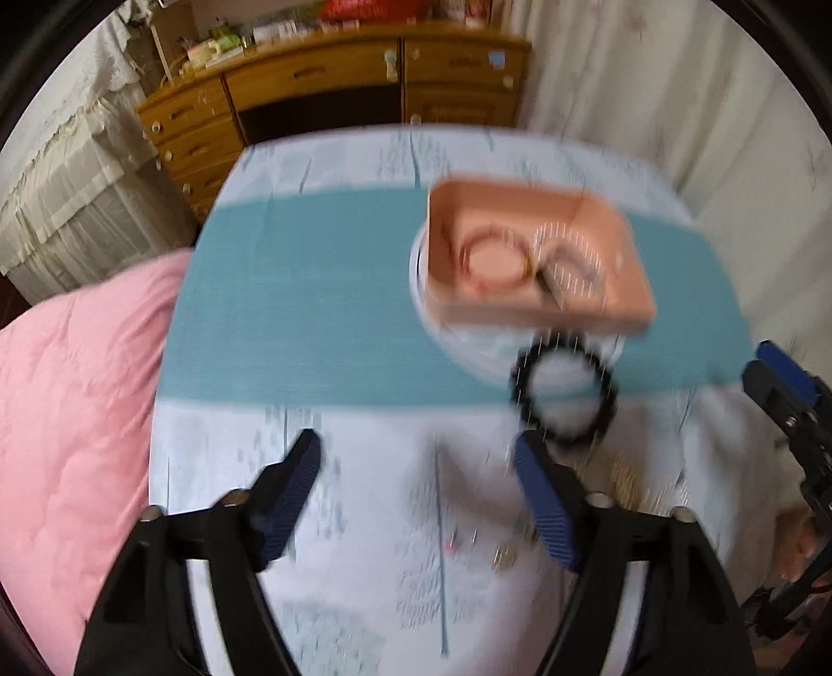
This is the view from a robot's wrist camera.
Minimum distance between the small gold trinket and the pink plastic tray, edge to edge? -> 14.6 cm
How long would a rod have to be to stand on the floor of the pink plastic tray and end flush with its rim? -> 4.4 cm
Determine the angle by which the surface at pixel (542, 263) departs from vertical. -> 87°
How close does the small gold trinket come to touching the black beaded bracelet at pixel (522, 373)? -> 7.2 cm
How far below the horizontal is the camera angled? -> 65°
